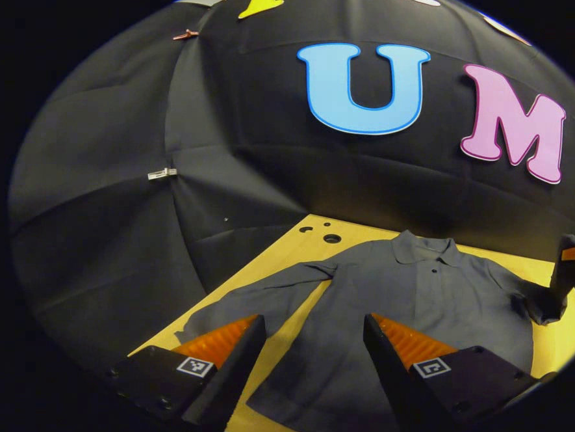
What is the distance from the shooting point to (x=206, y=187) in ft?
2.245

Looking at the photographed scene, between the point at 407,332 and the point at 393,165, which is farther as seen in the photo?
the point at 393,165

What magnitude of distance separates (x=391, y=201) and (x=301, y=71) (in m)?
0.482

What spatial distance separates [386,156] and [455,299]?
1.337 ft

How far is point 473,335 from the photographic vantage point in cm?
18.6

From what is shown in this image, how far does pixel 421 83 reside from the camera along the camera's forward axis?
29.8 centimetres

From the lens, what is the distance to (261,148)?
633mm

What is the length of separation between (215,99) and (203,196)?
39.8cm

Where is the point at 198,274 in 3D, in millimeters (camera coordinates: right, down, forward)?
(-355, 250, 735)

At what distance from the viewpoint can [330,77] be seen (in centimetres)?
39.6

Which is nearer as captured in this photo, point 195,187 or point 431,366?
point 431,366

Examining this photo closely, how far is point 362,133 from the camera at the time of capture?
43.6cm

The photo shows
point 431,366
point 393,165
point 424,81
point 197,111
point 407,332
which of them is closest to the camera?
point 431,366

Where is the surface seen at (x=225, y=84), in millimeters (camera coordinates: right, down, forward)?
(-226, -497, 548)

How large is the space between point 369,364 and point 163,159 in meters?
0.801

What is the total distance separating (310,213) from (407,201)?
354 millimetres

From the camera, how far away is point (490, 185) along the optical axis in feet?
1.060

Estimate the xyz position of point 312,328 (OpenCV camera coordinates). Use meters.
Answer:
(0.035, 0.203, 0.286)

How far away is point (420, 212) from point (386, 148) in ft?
0.753

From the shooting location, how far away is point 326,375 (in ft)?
0.657

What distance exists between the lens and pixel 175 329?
287 millimetres

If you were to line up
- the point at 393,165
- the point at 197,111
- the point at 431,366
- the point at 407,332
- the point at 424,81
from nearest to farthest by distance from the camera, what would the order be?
the point at 431,366, the point at 407,332, the point at 424,81, the point at 393,165, the point at 197,111

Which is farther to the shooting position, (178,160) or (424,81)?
(178,160)
